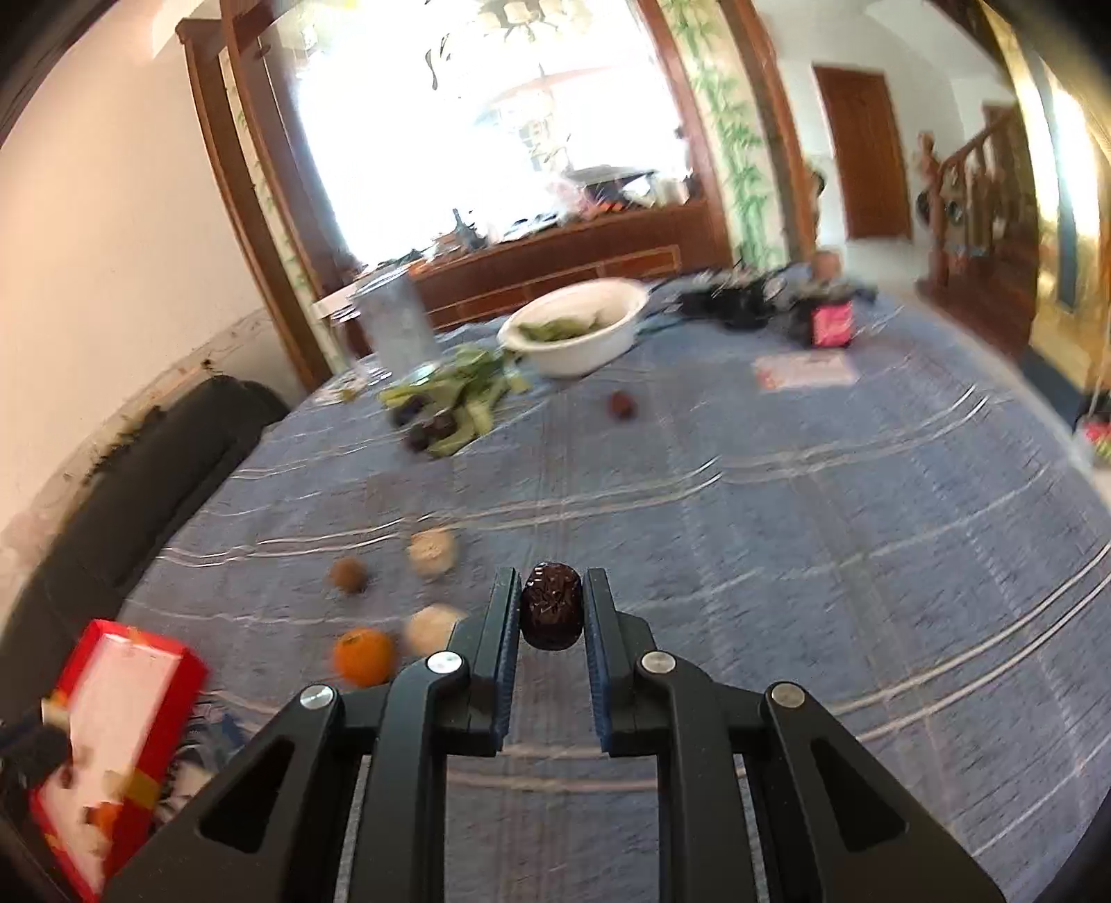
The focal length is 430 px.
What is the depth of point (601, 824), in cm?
11.4
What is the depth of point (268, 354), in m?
1.443
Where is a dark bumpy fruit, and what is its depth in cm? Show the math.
Pixel: (553, 587)
Edges: (552, 562), (552, 650)
Size in the image = 650 - 562 = 88 px
Actual size ≈ 2.6 cm
Distance = focal length * actual size / size in the image = 430 * 2.6 / 88 = 12.7 cm
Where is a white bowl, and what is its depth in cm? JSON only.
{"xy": [619, 302], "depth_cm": 41.6}
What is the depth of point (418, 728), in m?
0.061
